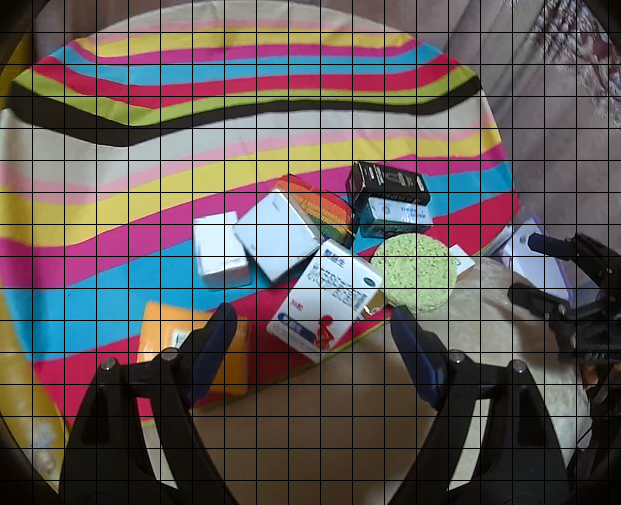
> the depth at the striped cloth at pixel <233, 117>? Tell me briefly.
That's 0.285m.
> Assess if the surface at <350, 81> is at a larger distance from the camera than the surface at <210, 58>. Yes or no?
yes
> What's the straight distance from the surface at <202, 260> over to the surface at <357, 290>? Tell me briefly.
approx 0.097m
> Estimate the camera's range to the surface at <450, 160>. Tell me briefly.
Depth: 0.371m.
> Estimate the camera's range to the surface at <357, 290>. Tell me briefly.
0.130m, roughly.
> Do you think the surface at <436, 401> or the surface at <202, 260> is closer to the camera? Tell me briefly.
It's the surface at <436, 401>.
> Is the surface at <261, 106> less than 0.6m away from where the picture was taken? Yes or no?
yes
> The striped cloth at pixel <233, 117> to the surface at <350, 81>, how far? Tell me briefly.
Close to 0.295m.
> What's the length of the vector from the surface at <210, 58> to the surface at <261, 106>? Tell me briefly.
About 0.198m, straight-line.
